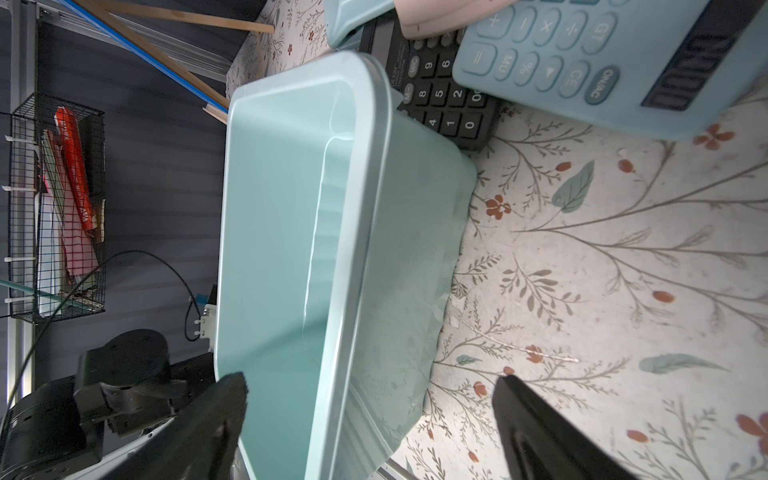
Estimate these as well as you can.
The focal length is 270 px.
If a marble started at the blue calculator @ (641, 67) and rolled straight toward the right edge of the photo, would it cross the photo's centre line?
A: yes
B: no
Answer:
B
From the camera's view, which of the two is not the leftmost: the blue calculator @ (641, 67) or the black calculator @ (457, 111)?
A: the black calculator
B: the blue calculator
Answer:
B
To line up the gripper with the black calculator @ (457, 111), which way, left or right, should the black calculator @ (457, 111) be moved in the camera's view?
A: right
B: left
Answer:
B
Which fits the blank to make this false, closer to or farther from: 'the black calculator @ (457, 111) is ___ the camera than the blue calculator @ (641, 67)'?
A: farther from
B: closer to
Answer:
B
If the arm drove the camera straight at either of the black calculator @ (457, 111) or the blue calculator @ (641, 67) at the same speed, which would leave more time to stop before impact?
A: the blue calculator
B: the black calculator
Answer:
B
